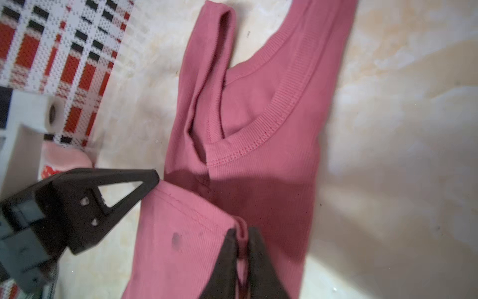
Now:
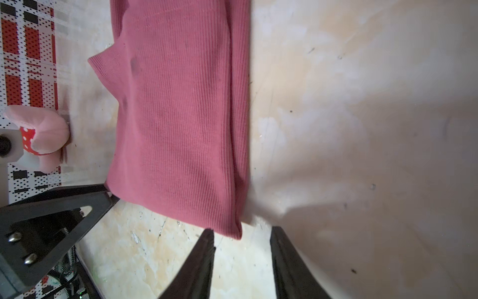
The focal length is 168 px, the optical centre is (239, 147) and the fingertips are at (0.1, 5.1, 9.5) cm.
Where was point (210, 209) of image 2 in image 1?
out of view
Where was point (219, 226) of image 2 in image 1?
out of view
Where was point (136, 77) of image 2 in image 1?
[175, 252]
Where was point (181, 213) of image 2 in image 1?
out of view
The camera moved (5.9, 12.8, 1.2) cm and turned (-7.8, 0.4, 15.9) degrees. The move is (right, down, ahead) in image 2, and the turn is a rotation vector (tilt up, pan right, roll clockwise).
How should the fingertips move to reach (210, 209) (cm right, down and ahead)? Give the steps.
Match in image 1: out of view, so can't triangulate
Depth ≈ 11.5 cm
Right of the camera ≈ -2.0 cm
Down from the camera ≈ 4.0 cm
From the fingertips = (right, down, depth) − fingertips = (-2.0, 4.0, 11.5) − (0.1, 5.1, 9.5) = (-2.1, -1.1, 2.0) cm
Between the fingers? no
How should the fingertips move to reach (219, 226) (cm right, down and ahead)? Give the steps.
Match in image 1: out of view, so can't triangulate
Depth ≈ 11.2 cm
Right of the camera ≈ -1.3 cm
Down from the camera ≈ 4.9 cm
From the fingertips = (right, down, depth) − fingertips = (-1.3, 4.9, 11.2) − (0.1, 5.1, 9.5) = (-1.4, -0.2, 1.7) cm
Between the fingers? no
